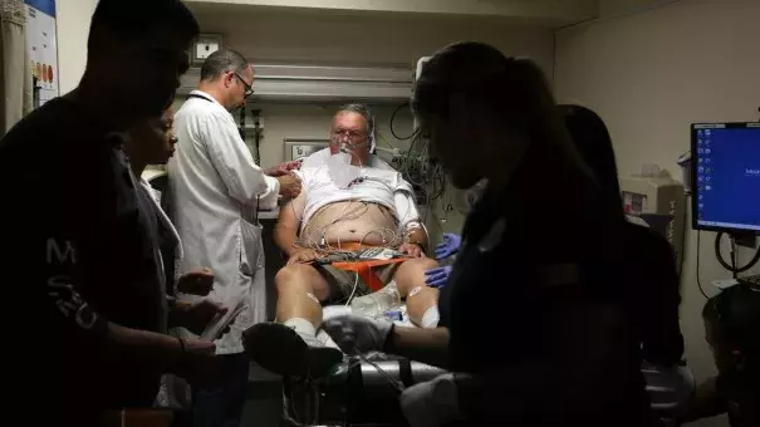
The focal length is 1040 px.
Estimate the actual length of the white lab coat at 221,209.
3.7 feet
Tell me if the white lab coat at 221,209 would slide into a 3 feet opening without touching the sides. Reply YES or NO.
YES
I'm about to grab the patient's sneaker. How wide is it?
0.4 feet
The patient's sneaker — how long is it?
0.9 feet
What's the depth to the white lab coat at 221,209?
14.6 feet
